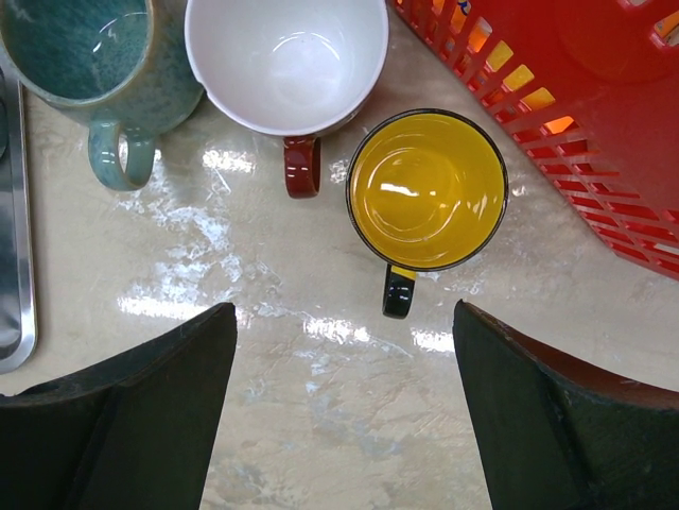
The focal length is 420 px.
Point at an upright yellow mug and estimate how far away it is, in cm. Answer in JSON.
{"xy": [427, 191], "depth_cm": 30.2}
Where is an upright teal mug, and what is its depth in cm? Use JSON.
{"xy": [80, 54], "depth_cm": 28.7}
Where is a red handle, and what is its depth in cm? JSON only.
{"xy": [302, 168], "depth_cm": 24.1}
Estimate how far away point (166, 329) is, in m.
0.332
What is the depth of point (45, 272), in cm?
32.9
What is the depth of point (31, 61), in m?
0.243
